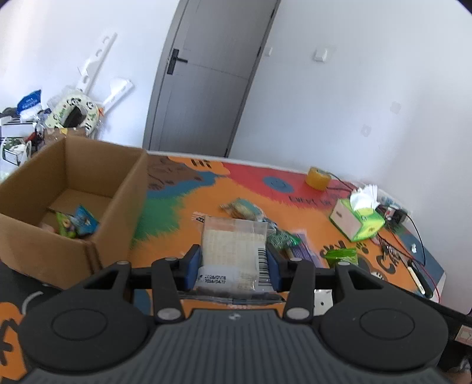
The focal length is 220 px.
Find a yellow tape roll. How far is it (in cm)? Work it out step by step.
Location: (317, 179)
Edges: (306, 174), (328, 185)
Size in pixels = √((328 - 306)² + (185 - 174)²) = 25 px
True size ≈ 7.7 cm
Distance from the camera = focal length · true size / size in pixels = 220 · 7.7 / 25 = 67.8 cm
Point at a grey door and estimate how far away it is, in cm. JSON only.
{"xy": [206, 83], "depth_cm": 167.6}
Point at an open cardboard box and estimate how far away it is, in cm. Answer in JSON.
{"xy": [124, 213], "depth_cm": 19.9}
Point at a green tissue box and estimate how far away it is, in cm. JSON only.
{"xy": [358, 220], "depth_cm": 41.6}
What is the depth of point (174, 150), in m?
1.93
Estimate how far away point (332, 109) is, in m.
1.03
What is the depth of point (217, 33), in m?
1.44
